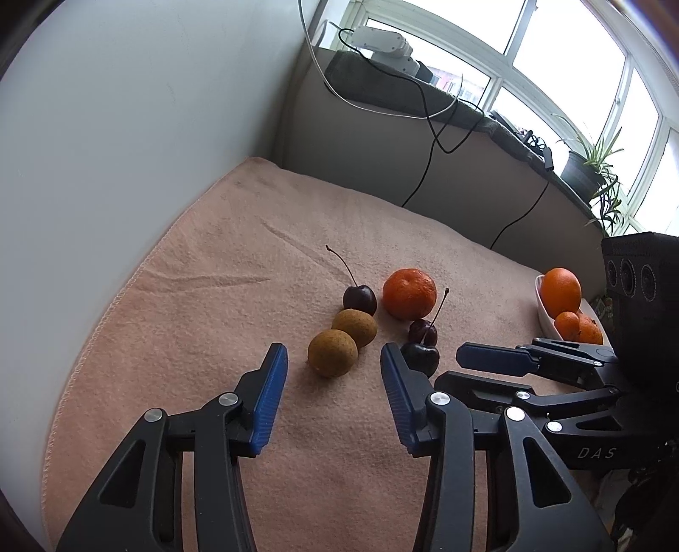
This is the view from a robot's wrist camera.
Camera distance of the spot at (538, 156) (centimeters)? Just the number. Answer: 40
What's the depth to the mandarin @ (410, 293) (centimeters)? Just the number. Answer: 18
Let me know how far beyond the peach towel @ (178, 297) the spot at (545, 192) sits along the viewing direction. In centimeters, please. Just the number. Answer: 27
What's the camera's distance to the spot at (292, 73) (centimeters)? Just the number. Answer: 33
